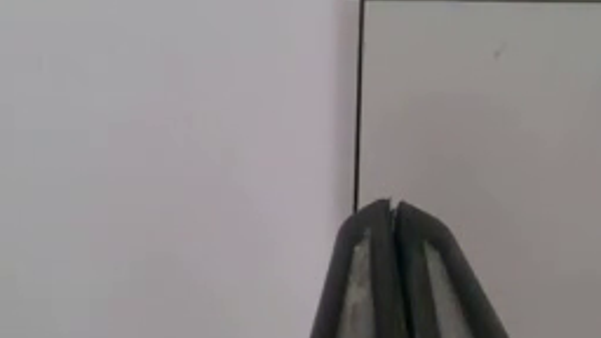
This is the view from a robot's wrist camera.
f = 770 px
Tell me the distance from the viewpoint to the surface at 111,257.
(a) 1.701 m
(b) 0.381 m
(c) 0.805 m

(c) 0.805 m

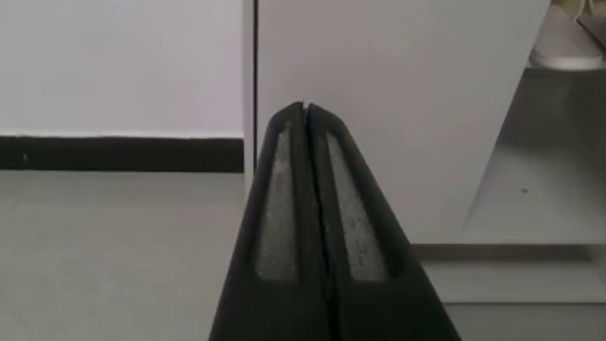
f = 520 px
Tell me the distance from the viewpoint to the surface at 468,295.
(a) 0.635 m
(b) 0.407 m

(a) 0.635 m

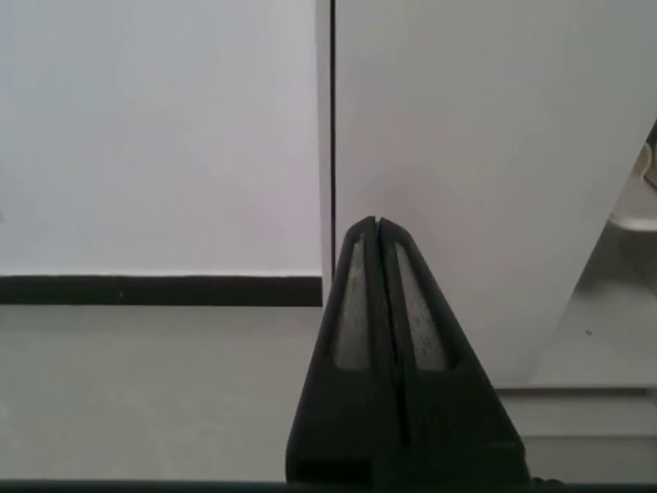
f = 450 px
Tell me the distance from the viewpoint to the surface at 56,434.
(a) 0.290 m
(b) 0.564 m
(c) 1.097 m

(b) 0.564 m

